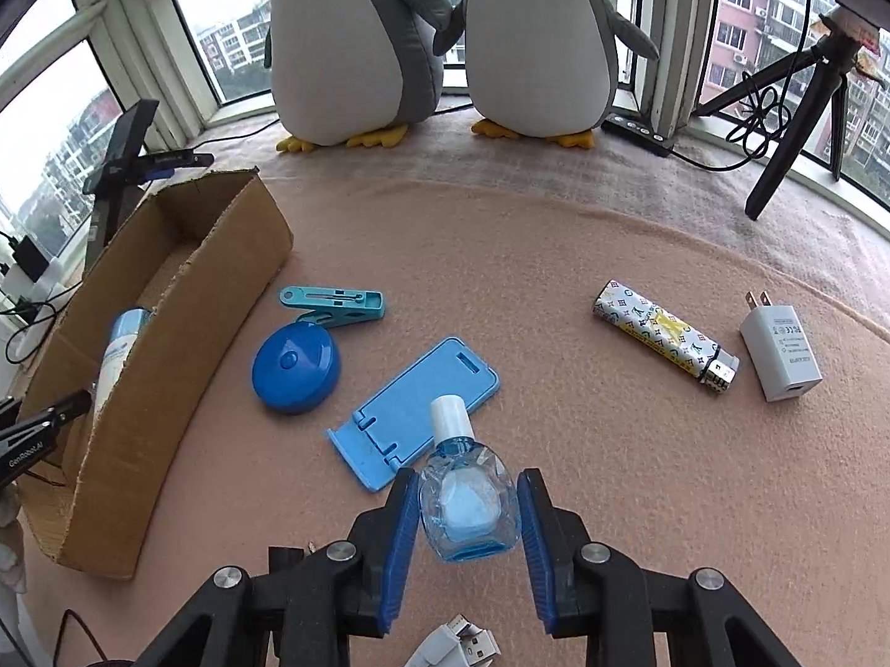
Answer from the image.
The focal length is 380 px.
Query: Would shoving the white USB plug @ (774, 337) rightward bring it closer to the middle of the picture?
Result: no
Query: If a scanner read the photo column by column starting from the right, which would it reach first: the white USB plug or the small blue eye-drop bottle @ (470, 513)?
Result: the white USB plug
